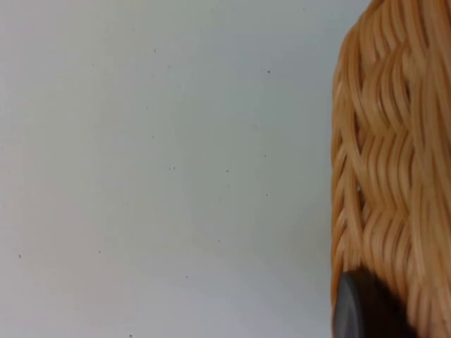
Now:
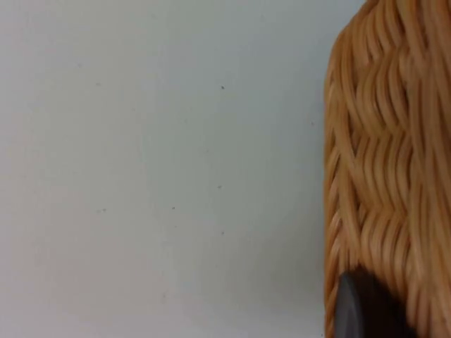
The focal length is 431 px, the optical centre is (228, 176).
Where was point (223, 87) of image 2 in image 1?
[274, 75]
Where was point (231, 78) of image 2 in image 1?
[281, 68]
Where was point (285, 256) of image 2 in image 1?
[321, 219]
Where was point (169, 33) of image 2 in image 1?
[232, 31]
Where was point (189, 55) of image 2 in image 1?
[248, 48]
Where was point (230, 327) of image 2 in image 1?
[272, 271]
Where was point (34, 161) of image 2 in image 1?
[130, 127]
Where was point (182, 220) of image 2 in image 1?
[237, 181]
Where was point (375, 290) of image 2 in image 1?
on the gripper
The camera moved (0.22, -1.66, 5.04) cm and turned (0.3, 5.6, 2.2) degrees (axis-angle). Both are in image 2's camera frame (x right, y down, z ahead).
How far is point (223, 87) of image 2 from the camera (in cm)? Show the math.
In image 1: (274, 75)
Lens distortion: small
With the camera's turn undone = (274, 75) rotated by (-0.3, -5.6, -2.2) degrees = (228, 77)
Shift in y = 77 − 87 = -10 px
Pixels from centre = 77 − 176 = -99 px
Depth = (focal length × move down − pixels from centre × move ahead) ÷ shift = (431 × (-1.66) − (-99) × 5.04) ÷ (-10) = (-715.46 − (-498.96)) ÷ (-10) = -216.5 ÷ (-10) = 21.6 cm
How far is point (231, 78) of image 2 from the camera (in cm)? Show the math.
In image 1: (281, 68)
Lens distortion: small
With the camera's turn undone = (281, 68) rotated by (-0.3, -5.6, -2.2) degrees = (234, 70)
Shift in y = 70 − 78 = -8 px, too small to triangulate
Estimated depth ≈ 22.4 cm
